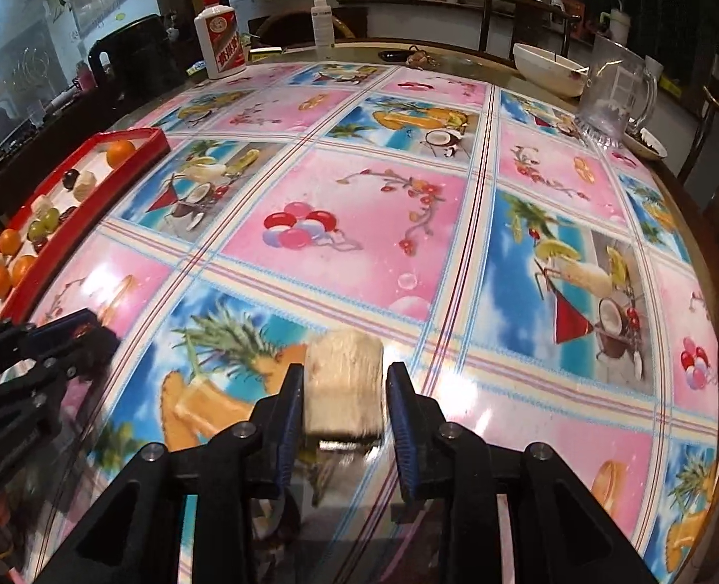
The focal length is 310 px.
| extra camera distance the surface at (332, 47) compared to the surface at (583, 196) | 13.4 inches |
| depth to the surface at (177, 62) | 18.4 inches |
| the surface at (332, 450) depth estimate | 4.4 inches |
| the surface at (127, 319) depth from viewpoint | 5.7 inches |
